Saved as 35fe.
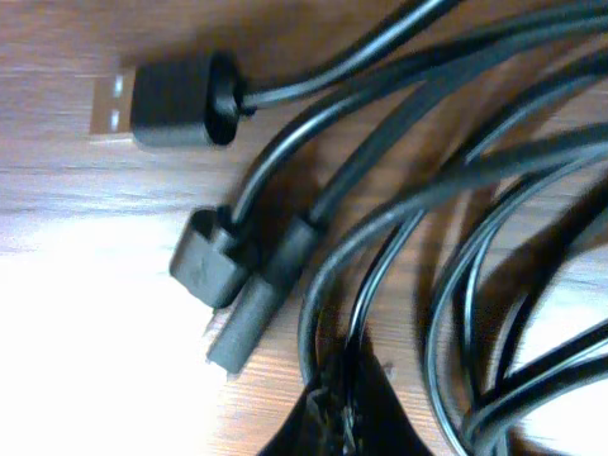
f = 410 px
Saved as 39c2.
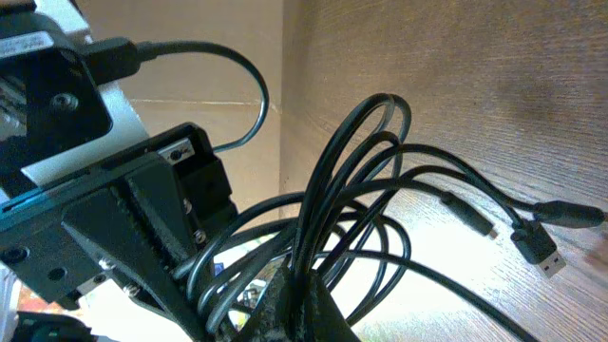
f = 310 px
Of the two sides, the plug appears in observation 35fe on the left.
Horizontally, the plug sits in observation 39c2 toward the right.
